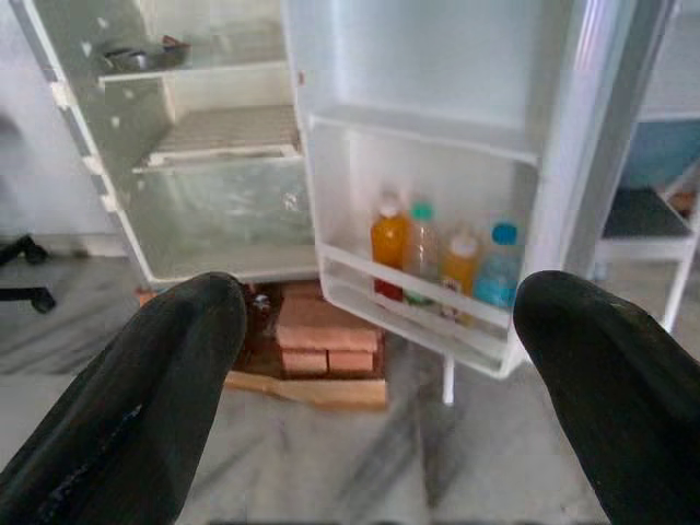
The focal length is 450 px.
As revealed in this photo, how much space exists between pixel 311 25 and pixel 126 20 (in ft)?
1.743

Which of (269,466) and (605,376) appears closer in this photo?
(605,376)

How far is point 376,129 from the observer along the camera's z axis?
1.827 feet

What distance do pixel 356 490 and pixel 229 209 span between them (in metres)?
0.620

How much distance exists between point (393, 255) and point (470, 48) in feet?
0.992

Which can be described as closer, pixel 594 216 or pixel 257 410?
pixel 594 216

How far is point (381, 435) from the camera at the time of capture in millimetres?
890

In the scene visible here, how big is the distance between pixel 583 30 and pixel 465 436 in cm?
74.4

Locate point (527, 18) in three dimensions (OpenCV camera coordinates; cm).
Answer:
(18.0, -25.0, 45.2)

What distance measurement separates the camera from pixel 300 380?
928 millimetres

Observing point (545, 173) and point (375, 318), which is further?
point (375, 318)

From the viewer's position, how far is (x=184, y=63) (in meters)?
0.812

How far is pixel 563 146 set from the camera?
1.402 feet

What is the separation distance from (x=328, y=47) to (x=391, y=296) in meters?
0.379

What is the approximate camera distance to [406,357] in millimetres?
1027

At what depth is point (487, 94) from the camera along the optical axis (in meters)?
0.513

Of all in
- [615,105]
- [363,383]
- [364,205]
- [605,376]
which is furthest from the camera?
[363,383]

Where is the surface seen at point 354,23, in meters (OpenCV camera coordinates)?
(0.003, -0.305, 0.565)

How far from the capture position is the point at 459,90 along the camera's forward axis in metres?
0.529

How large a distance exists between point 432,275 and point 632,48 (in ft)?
1.168

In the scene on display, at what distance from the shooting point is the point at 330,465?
0.851 m

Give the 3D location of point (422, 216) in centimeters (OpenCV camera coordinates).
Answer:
(9.6, -6.3, 61.2)

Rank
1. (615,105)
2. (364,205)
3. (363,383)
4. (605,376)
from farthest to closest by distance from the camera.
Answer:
(363,383)
(364,205)
(615,105)
(605,376)
